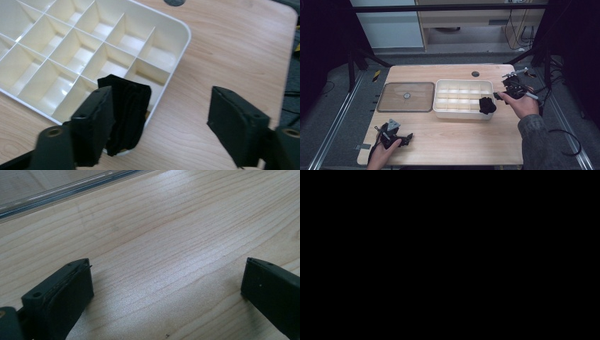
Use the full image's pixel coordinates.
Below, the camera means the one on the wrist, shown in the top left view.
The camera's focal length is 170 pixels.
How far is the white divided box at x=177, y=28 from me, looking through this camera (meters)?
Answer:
0.252 m, roughly.
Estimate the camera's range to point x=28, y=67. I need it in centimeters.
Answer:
About 28.9 cm.
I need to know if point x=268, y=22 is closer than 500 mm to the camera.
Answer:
yes
